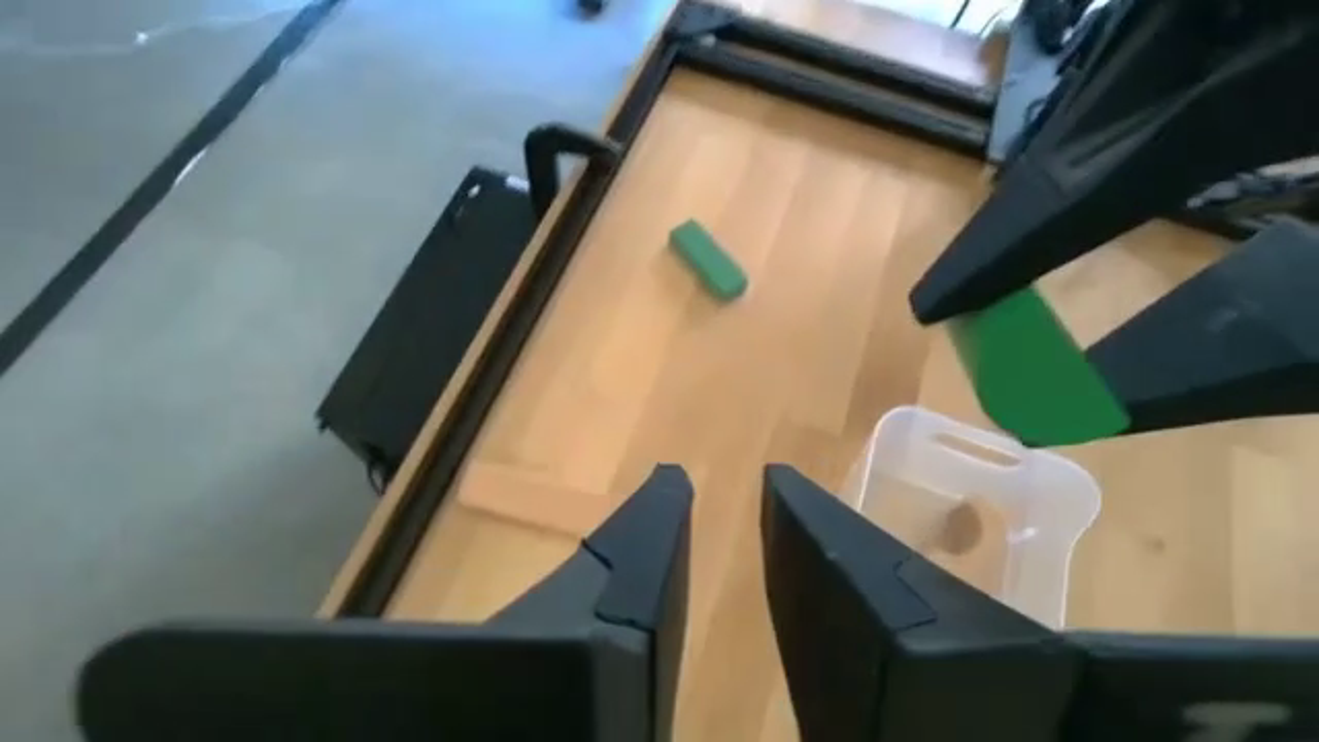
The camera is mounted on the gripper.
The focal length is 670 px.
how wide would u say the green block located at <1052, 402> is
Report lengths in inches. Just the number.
0.9
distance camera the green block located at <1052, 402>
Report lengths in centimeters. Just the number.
14.2
